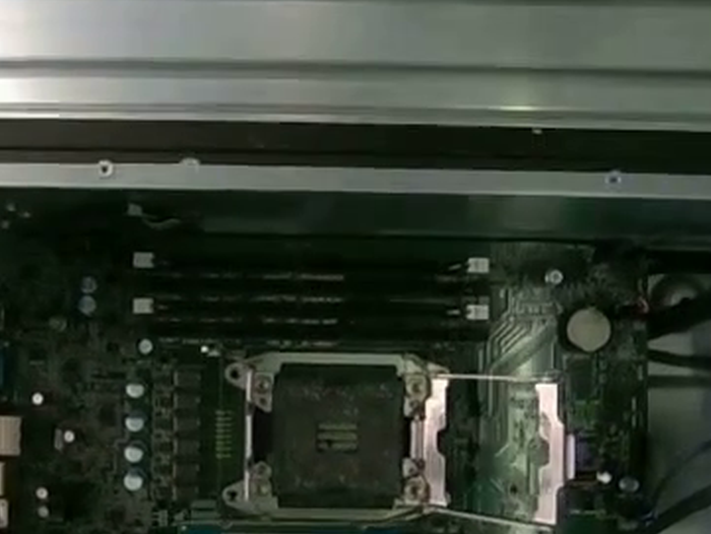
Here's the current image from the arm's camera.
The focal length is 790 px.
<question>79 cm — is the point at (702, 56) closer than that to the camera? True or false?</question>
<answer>true</answer>
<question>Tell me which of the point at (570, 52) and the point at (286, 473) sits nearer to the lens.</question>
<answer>point at (286, 473)</answer>
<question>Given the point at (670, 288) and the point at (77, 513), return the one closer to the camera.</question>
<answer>point at (77, 513)</answer>
